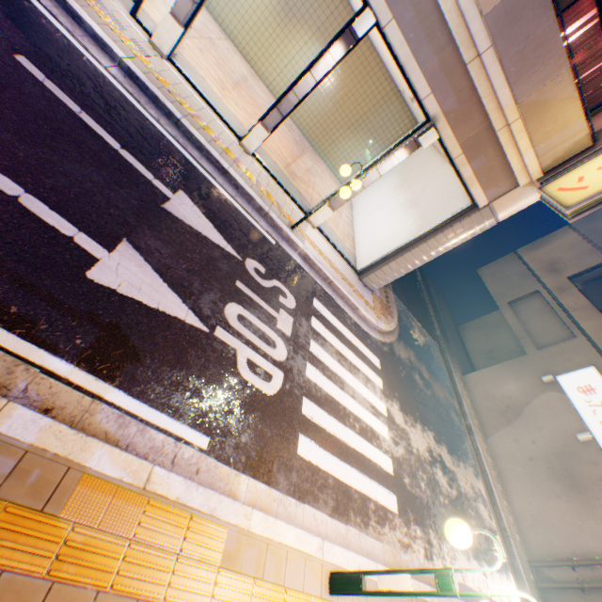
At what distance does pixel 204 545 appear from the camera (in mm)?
3068

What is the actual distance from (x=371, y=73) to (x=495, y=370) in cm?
1551

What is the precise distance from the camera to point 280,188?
9297mm

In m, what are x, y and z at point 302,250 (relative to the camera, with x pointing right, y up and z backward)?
(0.04, 1.41, -8.44)

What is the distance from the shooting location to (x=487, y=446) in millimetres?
13875

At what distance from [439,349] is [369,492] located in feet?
41.2

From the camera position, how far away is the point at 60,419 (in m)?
2.83

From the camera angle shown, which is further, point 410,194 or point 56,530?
point 410,194

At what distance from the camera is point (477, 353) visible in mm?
21922

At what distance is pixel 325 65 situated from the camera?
281 inches

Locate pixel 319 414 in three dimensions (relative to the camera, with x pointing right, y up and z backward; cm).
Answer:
(36, -221, -587)

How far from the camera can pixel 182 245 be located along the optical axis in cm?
516

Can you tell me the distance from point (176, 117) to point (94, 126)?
85.4 inches

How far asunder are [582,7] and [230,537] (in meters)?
12.7

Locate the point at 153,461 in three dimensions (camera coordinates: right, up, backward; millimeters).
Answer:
(-1596, -1739, -3264)

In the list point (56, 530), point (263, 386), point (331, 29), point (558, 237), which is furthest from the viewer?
point (558, 237)

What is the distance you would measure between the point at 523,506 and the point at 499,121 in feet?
45.1

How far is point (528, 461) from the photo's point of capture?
12.6m

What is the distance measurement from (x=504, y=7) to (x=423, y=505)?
11013 millimetres

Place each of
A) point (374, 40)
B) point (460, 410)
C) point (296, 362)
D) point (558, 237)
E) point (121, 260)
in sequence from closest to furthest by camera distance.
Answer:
point (121, 260) → point (296, 362) → point (374, 40) → point (460, 410) → point (558, 237)

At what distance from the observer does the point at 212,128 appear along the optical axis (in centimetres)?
763

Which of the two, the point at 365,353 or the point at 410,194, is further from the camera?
the point at 410,194

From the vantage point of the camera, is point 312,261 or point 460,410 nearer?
point 312,261
